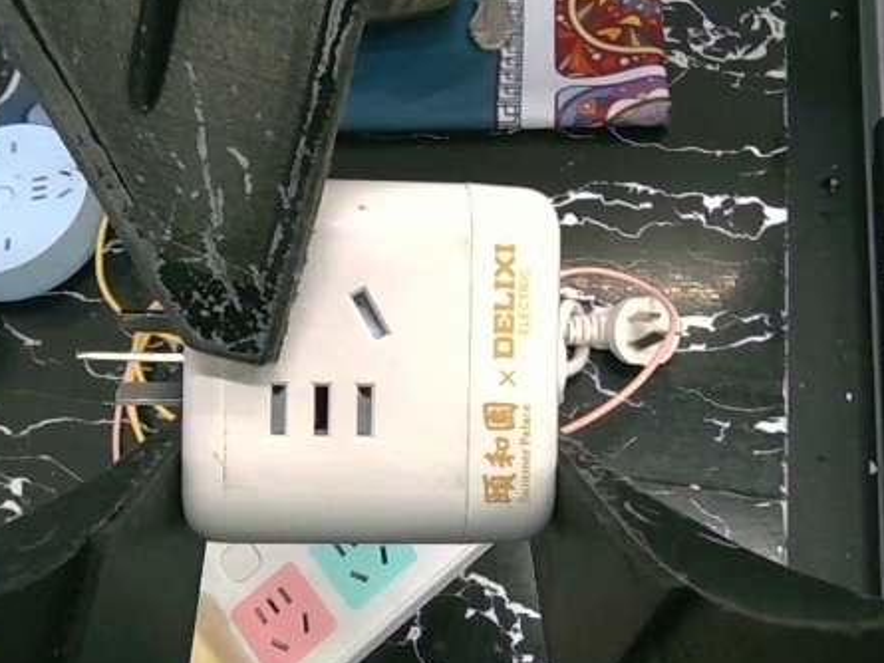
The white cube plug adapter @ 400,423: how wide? Best guess: 2.2 inches.
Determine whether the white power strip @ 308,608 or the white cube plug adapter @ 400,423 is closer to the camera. The white cube plug adapter sits closer.
